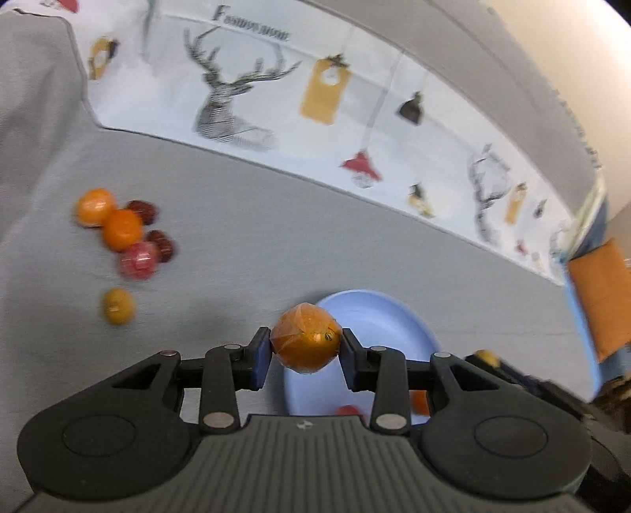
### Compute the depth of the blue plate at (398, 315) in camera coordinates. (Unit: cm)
Around 32.3 cm

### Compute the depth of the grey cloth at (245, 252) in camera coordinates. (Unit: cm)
Around 29.7 cm

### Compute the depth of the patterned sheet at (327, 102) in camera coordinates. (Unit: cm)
Around 43.9 cm

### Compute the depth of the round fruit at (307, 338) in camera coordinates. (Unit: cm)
Around 13.3 cm

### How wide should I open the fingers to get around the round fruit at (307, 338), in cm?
Around 3.4 cm

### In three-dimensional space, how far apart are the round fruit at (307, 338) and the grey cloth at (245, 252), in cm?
Around 18.2 cm

